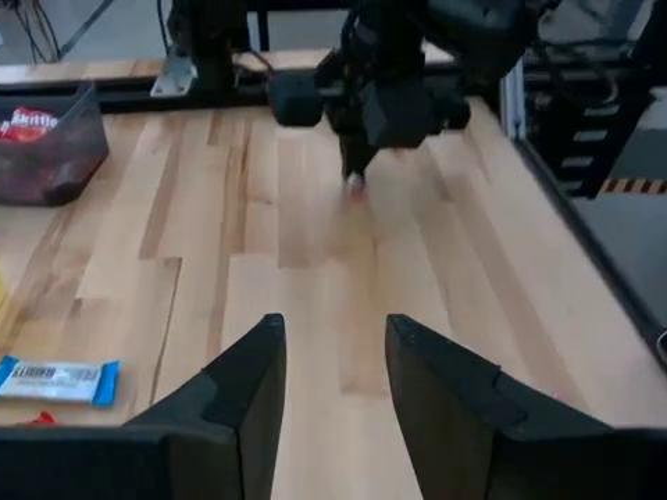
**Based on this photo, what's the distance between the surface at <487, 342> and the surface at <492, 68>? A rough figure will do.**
approx 0.20 m

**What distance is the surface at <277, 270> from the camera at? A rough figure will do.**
The depth is 0.40 m.

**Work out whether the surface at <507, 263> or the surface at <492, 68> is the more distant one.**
The surface at <507, 263> is further.

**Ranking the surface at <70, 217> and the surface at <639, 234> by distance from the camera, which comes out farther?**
The farther one is the surface at <639, 234>.

